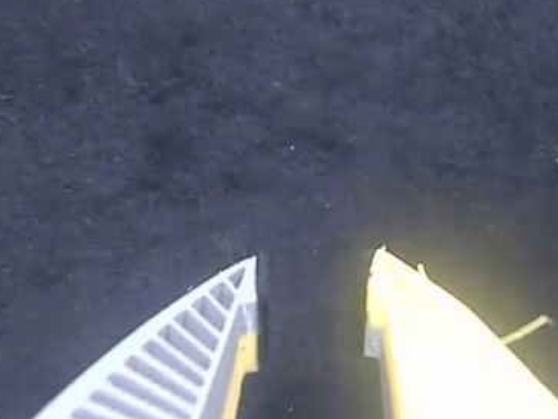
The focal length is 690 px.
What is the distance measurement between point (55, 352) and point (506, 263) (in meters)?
0.130

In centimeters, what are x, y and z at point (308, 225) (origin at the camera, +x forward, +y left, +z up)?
(19.4, -0.8, -0.5)

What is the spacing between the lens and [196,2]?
0.670ft

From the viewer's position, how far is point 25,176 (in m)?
0.177

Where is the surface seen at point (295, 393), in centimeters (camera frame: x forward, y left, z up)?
(18.0, -0.4, -4.7)

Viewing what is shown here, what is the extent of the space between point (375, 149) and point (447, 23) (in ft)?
0.187

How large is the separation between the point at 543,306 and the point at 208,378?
0.461 ft

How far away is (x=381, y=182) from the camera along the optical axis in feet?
0.672

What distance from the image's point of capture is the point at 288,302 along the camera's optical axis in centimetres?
18.6

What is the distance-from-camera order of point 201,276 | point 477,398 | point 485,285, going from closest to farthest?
point 477,398
point 201,276
point 485,285

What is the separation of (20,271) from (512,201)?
144mm

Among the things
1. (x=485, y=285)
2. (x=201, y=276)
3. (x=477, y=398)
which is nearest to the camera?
(x=477, y=398)

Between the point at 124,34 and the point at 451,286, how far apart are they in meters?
0.118

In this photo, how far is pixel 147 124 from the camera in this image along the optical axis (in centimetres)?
19.0

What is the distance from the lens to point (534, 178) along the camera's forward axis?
22.1 centimetres

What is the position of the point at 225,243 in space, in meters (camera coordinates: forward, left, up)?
(0.186, 0.014, -0.009)

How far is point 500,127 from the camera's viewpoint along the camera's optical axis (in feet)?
0.732

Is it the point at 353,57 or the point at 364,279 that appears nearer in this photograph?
the point at 364,279

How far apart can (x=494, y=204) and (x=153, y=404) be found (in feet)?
0.483

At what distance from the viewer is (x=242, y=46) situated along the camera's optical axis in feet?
0.671

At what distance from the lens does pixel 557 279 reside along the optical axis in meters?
0.213

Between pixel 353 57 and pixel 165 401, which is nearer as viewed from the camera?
pixel 165 401
